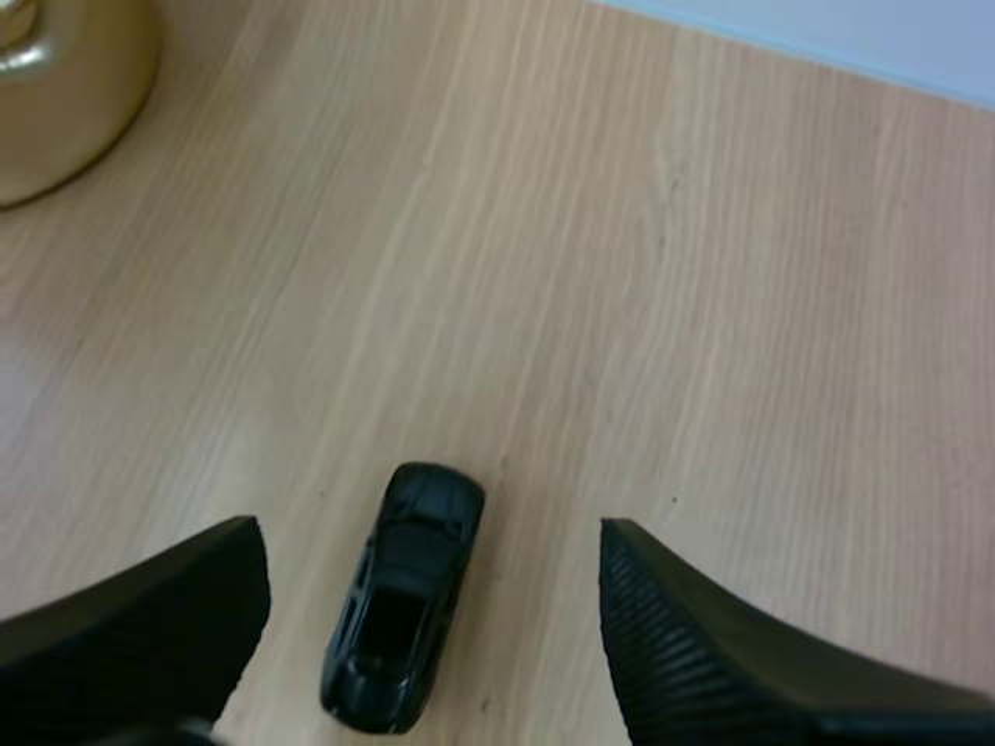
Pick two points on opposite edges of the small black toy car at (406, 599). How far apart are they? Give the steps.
Real size ≈ 2.6 cm
Opposite edges: (353, 582), (451, 614)
Apparent size = √((451 − 353)² + (614 − 582)²) = 103 px
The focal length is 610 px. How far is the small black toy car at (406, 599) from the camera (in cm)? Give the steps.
Depth = focal length × real size ÷ apparent size = 610 × 2.6 ÷ 103 = 15.4 cm
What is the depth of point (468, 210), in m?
0.207
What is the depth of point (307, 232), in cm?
20.1
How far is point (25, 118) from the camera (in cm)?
16.4
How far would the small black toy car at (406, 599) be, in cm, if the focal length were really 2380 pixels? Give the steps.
Depth = focal length × real size ÷ apparent size = 2380 × 2.6 ÷ 103 = 60.1 cm
